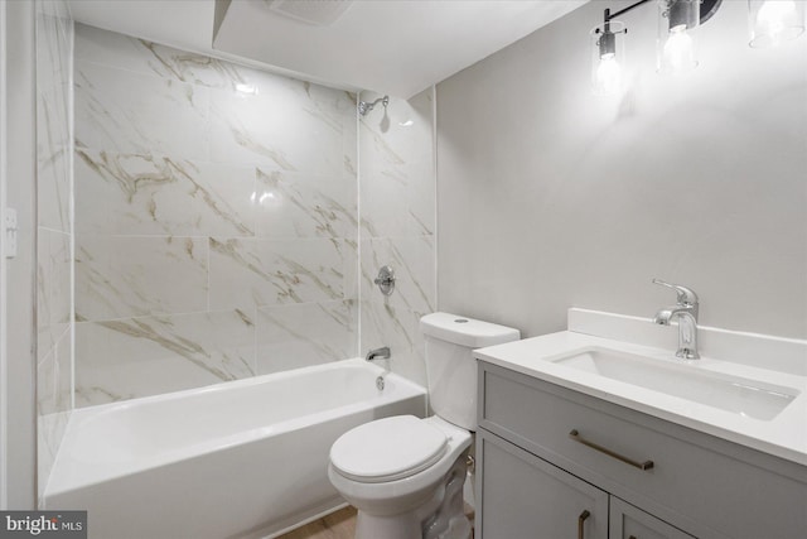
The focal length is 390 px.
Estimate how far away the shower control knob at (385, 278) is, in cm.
247.5
